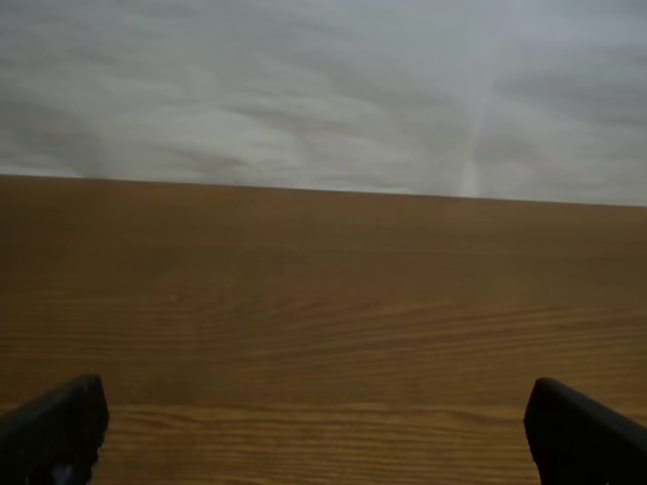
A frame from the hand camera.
<question>how far away is the point at <353, 315> from the camera in this shot
No need to be exact.</question>
<answer>approximately 40 centimeters</answer>
<question>How much distance separates the camera from the point at <429, 350>? No need to be exact.</question>
<answer>approximately 37 centimeters</answer>
<question>How much distance separates the camera from the point at <92, 177>? No need to be exact.</question>
<answer>approximately 62 centimeters</answer>
<question>What's the extra depth of the point at <337, 220> beyond the point at <367, 257>? No need to be exact.</question>
<answer>approximately 8 centimeters</answer>
